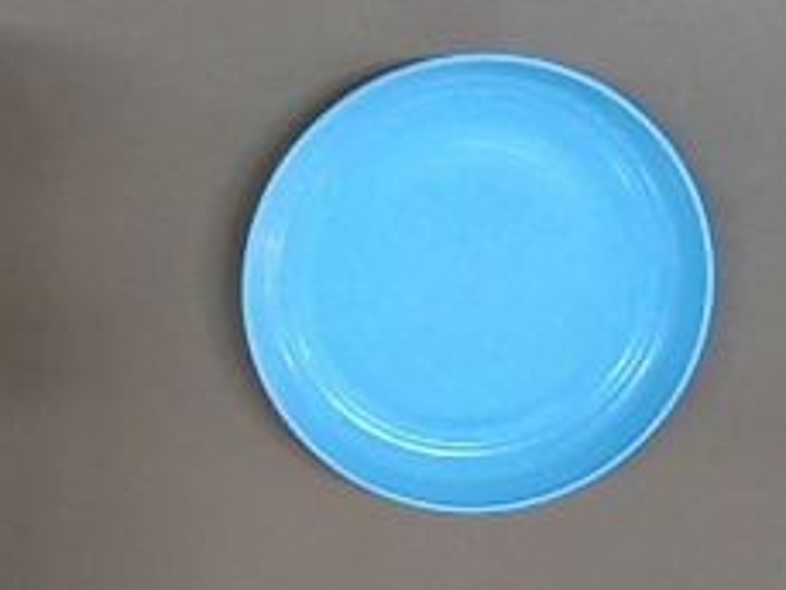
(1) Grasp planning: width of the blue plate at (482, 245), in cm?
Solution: 19.7 cm.
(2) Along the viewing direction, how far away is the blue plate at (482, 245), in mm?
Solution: 572 mm.
